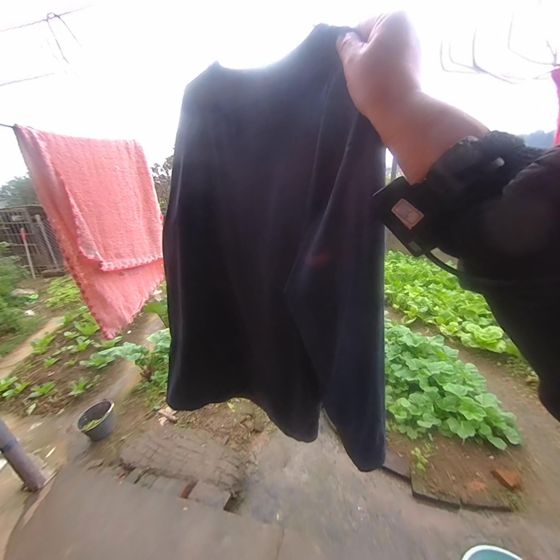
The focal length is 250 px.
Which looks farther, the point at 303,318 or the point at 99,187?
the point at 99,187

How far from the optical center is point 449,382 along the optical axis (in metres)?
2.01

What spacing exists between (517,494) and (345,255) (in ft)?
7.49

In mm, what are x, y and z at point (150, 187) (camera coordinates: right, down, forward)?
(-362, -258, 697)

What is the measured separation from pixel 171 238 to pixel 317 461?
76.51 inches

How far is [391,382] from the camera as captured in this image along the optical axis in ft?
7.23

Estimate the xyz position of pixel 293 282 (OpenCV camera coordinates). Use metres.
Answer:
(0.019, 0.003, 0.346)

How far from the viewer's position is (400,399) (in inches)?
77.94

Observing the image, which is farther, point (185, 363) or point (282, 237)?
point (185, 363)

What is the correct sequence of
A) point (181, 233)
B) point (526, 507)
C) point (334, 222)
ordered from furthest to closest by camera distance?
point (526, 507) > point (181, 233) > point (334, 222)

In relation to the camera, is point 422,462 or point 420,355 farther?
point 420,355

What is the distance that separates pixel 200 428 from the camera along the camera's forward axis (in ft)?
6.64

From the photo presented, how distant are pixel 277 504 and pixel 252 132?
207.4 cm

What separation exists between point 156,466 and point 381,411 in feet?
6.63

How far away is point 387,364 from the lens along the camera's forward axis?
2354 millimetres

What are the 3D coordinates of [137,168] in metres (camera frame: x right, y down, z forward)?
(-0.379, -0.297, 0.663)

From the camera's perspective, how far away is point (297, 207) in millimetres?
363

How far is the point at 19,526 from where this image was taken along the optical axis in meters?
1.39

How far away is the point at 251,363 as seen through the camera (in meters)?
0.55

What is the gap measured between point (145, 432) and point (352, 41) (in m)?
2.65

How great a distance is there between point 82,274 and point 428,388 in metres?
2.41

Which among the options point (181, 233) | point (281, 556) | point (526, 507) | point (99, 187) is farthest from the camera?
point (526, 507)

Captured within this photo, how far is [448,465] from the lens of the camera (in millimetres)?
1677
